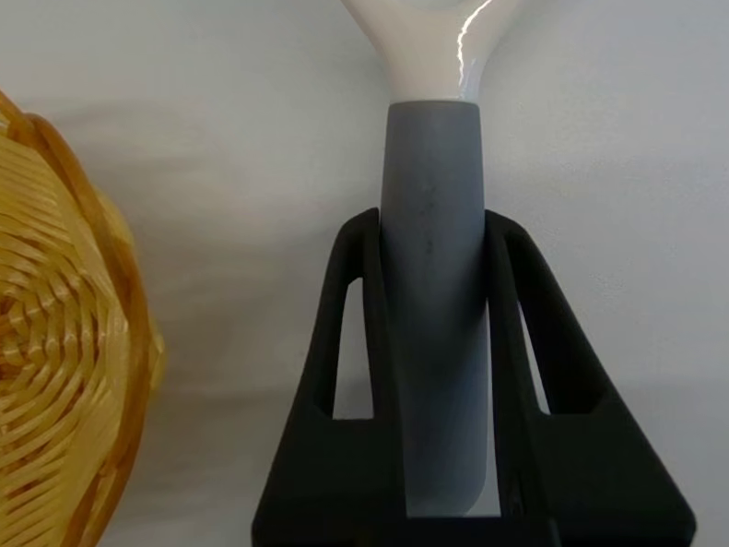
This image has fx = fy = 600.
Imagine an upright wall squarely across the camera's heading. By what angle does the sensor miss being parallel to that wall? ~86 deg
